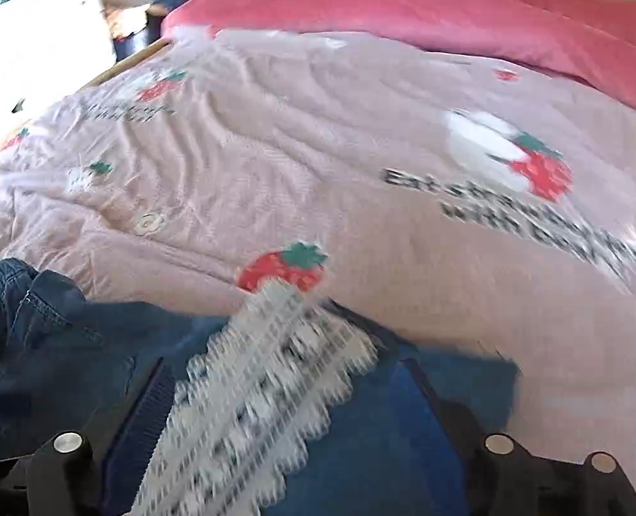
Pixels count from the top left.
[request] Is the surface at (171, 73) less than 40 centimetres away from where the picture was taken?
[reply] No
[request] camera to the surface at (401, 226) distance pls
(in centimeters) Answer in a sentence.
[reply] Looking through the camera, the surface at (401, 226) is about 31.5 centimetres away.
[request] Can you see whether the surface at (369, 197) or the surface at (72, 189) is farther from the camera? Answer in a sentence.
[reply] Of the two, the surface at (369, 197) and the surface at (72, 189), the farther is the surface at (72, 189).
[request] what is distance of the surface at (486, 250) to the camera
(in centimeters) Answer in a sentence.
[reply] From the viewpoint of this photo, the surface at (486, 250) is 28.5 centimetres away.
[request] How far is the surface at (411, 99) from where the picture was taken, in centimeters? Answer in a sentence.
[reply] Along the camera's viewing axis, the surface at (411, 99) is 46.3 centimetres out.
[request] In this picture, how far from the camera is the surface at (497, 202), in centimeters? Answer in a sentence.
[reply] The surface at (497, 202) lies at roughly 32.0 centimetres from the camera.
